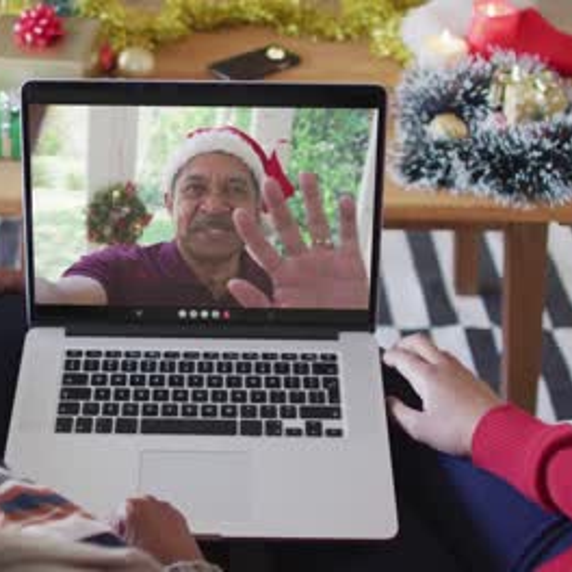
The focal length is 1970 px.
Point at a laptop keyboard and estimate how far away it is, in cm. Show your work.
Position in the image: (200, 393)
Opposite edges: (61, 391), (339, 395)
Size in the image = sqrt((339 - 61)**2 + (395 - 391)**2) = 278 px
True size ~ 27.7 cm
Distance from the camera = focal length * true size / size in the image = 1970 * 27.7 / 278 = 196.3 cm
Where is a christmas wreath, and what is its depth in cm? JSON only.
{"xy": [501, 131], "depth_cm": 234.2}
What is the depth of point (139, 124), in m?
1.990
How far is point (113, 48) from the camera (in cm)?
262.5
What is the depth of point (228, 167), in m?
2.004
